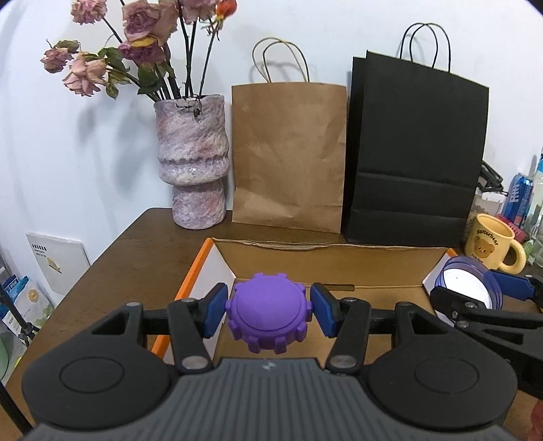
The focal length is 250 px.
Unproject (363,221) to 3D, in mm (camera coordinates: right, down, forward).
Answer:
(160, -8, 413)

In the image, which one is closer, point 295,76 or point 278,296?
point 278,296

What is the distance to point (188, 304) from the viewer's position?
102 mm

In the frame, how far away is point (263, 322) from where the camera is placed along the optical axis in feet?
0.42

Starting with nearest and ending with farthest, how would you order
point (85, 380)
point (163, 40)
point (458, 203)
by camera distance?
point (85, 380) < point (163, 40) < point (458, 203)

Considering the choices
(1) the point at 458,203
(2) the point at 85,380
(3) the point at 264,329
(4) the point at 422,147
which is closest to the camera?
(2) the point at 85,380

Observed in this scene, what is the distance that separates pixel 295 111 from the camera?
0.39 metres

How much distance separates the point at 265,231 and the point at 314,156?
0.520 feet

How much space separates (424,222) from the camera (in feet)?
1.30

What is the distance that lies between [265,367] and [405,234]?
432 millimetres

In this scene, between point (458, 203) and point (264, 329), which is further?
point (458, 203)

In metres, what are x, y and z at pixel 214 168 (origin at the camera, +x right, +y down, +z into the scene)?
(-0.092, -0.096, 0.410)

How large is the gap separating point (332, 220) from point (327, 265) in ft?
0.51

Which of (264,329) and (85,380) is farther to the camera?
(264,329)

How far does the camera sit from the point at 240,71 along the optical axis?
41.4 centimetres

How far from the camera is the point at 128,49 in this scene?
227mm

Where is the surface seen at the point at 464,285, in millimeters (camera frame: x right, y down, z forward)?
(162, 49, 161)

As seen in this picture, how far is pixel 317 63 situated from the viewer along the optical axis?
1.288 feet

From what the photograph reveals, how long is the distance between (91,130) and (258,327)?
648mm

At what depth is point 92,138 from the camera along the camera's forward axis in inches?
19.75

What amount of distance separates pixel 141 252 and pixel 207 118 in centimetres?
24.7

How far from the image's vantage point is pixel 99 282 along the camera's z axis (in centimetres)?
31.7

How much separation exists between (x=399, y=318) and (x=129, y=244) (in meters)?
0.45
